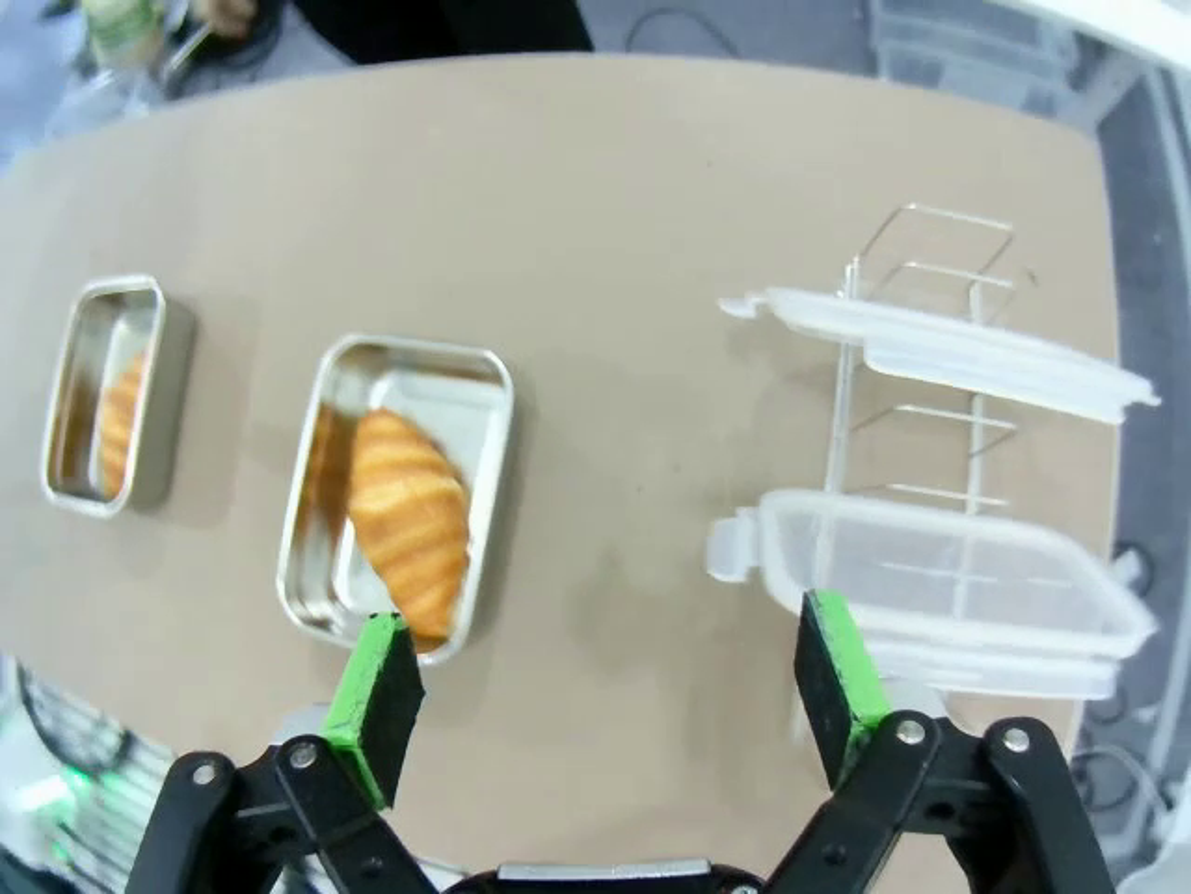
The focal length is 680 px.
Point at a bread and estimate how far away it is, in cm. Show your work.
Position in the image: (406, 498)
Edge pixels: (354, 527), (466, 527)
Size in the image = 466 - 354 = 112 px
Physical size ≈ 6.8 cm
Depth = focal length * physical size / size in the image = 680 * 6.8 / 112 = 41.3 cm
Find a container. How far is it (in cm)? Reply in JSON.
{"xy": [121, 317], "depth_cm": 49.2}
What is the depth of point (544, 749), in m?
0.404
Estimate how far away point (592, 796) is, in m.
0.396
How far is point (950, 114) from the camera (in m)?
0.402
